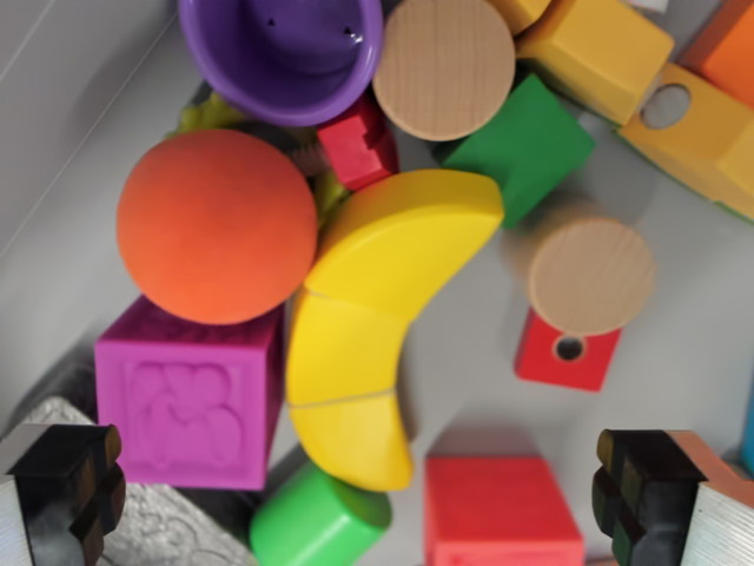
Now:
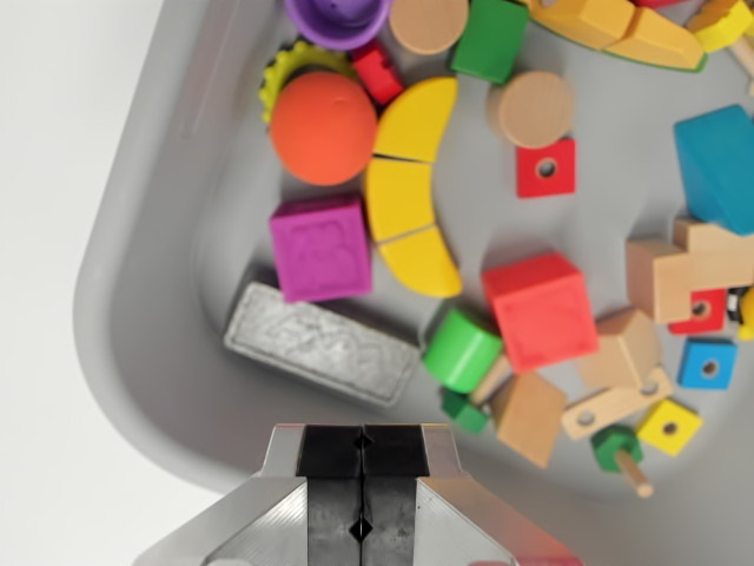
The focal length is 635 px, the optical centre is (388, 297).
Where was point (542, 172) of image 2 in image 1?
[561, 352]
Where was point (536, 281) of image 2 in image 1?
[509, 524]
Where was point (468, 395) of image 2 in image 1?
out of view
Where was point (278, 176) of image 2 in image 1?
hidden
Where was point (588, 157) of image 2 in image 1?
[632, 344]
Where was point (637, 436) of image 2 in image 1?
out of view
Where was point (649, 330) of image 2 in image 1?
out of view
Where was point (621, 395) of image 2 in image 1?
out of view
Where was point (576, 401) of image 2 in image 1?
out of view
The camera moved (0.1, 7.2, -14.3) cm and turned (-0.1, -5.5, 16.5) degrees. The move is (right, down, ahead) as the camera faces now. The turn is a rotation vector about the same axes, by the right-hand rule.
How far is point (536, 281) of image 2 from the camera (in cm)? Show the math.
Same point in image 1: (509, 524)
Lens distortion: small
Corrected for the turn = (509, 524) rotated by (0.1, 5.5, -16.5) degrees = (634, 475)
Shift in y = 475 − 281 = 194 px
Pixels from centre = 475 − 297 = 178 px
Depth = (focal length × move down − pixels from centre × move ahead) ÷ shift = (635 × 7.2 − 178 × (-14.3)) ÷ 194 = (4572 − (-2545.4)) ÷ 194 = 7117.4 ÷ 194 = 36.7 cm
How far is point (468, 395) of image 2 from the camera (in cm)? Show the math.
Same point in image 1: out of view, so can't triangulate
Depth by eye ≈ 42.8 cm
